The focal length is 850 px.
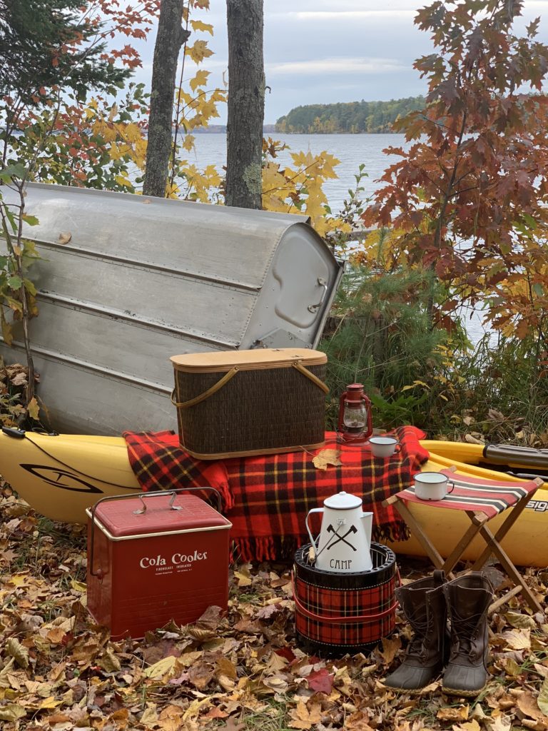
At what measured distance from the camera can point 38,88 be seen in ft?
33.4

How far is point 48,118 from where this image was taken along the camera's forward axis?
29.2 ft

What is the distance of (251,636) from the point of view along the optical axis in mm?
3322

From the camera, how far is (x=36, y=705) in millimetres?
2838

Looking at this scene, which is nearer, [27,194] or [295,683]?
[295,683]

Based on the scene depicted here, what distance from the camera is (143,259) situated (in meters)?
4.96

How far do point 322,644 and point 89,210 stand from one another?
3.40m

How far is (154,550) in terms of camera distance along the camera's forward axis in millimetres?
3316

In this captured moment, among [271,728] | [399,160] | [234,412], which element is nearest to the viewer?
[271,728]

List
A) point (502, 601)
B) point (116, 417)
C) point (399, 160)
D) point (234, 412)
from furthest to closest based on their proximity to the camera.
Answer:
1. point (399, 160)
2. point (116, 417)
3. point (234, 412)
4. point (502, 601)

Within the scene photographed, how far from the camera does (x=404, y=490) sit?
11.7 ft

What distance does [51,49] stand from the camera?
10.2 meters

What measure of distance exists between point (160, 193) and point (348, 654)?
491 centimetres

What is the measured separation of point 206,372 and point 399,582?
1250mm

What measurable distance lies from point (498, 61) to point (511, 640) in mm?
3828

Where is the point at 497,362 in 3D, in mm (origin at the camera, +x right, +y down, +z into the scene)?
(1432, -21, 5418)

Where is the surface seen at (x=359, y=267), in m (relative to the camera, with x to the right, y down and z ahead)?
(0.57, -0.65, 5.61)

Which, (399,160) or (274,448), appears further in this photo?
(399,160)

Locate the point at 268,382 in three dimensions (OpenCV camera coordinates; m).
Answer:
(-0.03, 0.08, 3.97)

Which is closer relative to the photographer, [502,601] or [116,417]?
[502,601]

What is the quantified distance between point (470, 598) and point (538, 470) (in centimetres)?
139

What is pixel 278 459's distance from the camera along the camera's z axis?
13.1 ft

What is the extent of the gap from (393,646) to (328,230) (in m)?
3.88
